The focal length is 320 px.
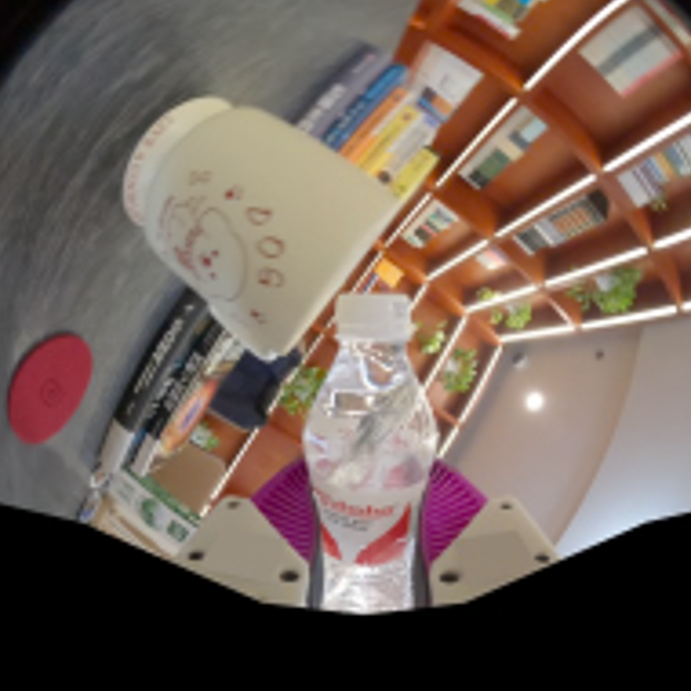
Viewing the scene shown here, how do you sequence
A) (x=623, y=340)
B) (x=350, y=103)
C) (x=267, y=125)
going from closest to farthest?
(x=267, y=125) → (x=350, y=103) → (x=623, y=340)

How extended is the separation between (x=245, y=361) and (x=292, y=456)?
158.0 centimetres

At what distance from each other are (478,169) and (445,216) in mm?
460

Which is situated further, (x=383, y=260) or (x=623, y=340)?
(x=383, y=260)

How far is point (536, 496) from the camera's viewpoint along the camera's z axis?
149.3 cm

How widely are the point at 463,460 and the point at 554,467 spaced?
2.819ft

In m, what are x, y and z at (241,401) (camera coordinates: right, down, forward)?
(-0.301, 0.165, 0.881)

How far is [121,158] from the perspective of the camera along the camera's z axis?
3.58 inches

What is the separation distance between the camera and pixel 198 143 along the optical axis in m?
0.092

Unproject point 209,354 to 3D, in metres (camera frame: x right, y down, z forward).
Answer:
(-0.133, 0.010, 0.291)

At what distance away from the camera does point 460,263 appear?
1961 mm

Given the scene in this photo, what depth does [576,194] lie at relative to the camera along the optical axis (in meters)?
0.937

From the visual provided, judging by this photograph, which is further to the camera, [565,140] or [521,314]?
[521,314]

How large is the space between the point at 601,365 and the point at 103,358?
230.0 cm

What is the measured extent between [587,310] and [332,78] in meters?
2.161

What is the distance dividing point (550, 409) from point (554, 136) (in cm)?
168.8

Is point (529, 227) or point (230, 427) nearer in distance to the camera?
point (529, 227)

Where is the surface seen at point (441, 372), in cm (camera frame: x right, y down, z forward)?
(73.3, 21.4, 235.4)

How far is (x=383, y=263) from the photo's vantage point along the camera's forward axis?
7.674 ft

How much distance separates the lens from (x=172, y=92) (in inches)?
3.39

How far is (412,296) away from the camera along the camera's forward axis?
2473mm

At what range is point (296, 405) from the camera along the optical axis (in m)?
2.104

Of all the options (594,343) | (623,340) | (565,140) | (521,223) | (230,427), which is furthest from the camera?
(230,427)
